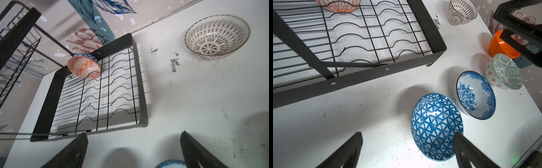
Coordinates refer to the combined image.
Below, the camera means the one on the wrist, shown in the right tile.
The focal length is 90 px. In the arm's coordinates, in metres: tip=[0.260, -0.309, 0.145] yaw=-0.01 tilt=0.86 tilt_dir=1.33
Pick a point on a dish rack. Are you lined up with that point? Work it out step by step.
Dish rack: at (437, 43)
Where the gripper would land if it went straight down: (390, 127)
Offset right in the picture: about 0.109 m
Offset up in the picture: about 0.197 m
Picture right, in the arm's axes = (cos(yaw), sin(yaw)) = (cos(-0.01), sin(-0.01)) = (1.000, -0.010)
Picture up, in the arm's axes = (-sin(yaw), cos(yaw)) = (0.010, 1.000)
Move = offset right * picture right + offset up * picture up = 0.109 * (1.000, -0.010) + 0.197 * (0.010, 1.000) = (0.111, 0.196) m
Goal = tip + move = (0.260, -0.309) + (0.111, 0.196) = (0.371, -0.113) m
Distance to move = sqrt(0.111^2 + 0.196^2) = 0.225 m
Lined up (within 0.02 m)? 0.225 >= 0.02, so no
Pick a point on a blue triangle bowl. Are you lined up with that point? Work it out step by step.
Blue triangle bowl: at (436, 126)
Where the gripper would land if it went straight down: (390, 127)
Offset right in the picture: about 0.110 m
Offset up in the picture: about 0.001 m
Picture right, in the arm's axes = (cos(yaw), sin(yaw)) = (cos(-0.01), sin(-0.01)) = (1.000, -0.010)
Picture up, in the arm's axes = (-sin(yaw), cos(yaw)) = (0.010, 1.000)
Move = offset right * picture right + offset up * picture up = 0.110 * (1.000, -0.010) + 0.001 * (0.010, 1.000) = (0.110, 0.000) m
Goal = tip + move = (0.260, -0.309) + (0.110, 0.000) = (0.370, -0.309) m
Distance to move = sqrt(0.110^2 + 0.000^2) = 0.110 m
Lined up (within 0.02 m)? 0.110 >= 0.02, so no
